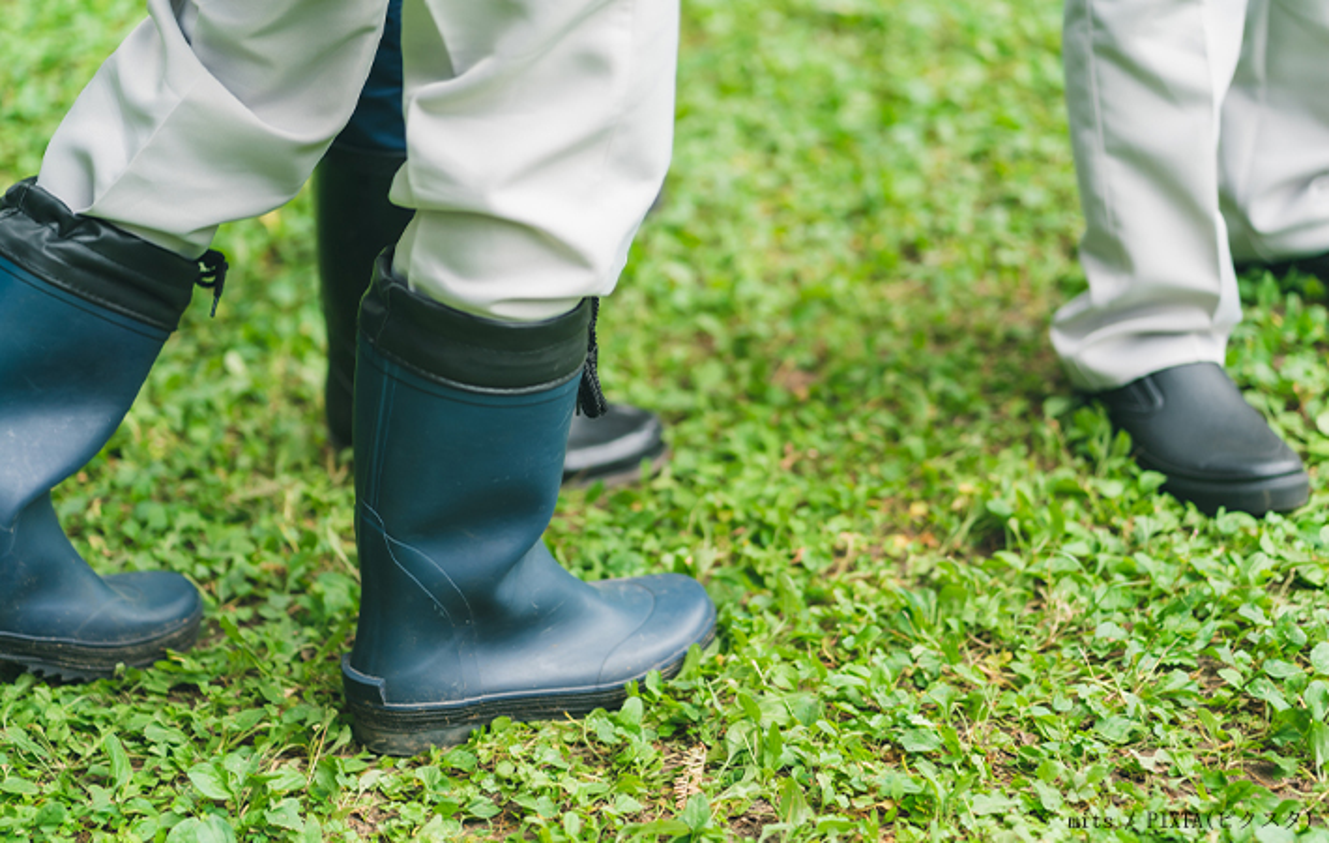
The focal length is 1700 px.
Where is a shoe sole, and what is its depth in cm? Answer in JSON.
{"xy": [481, 712], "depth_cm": 130.7}
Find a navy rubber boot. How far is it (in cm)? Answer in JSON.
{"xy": [481, 532], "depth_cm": 125.1}
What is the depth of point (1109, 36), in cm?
152.1
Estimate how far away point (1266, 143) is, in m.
1.72
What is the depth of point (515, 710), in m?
1.32
